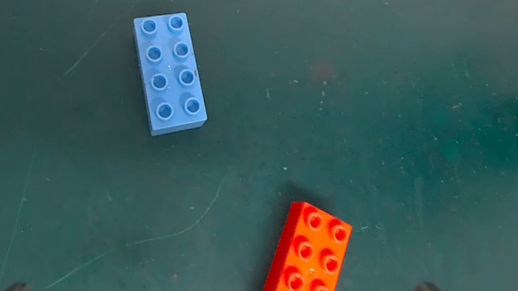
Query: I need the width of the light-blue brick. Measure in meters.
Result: 0.032 m.
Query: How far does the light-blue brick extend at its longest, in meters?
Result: 0.067 m.
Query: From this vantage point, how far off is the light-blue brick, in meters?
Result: 0.219 m.
